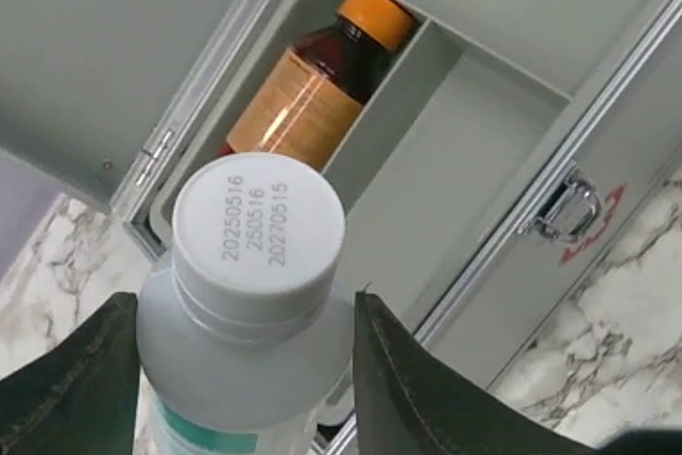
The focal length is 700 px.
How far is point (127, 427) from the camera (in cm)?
12.4
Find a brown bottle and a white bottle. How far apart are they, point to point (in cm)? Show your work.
Brown bottle: pixel (317, 88), depth ≈ 28.4 cm
White bottle: pixel (246, 328), depth ≈ 11.7 cm
Difference across the image ≈ 7.4 cm
Depth difference = 28.4 - 11.7 = 16.7 cm
Total distance = √(difference across the image² + depth difference²) = √(7.4² + 16.7²) = 18.3 cm
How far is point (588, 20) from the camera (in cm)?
26.5
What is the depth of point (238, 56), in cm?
31.8
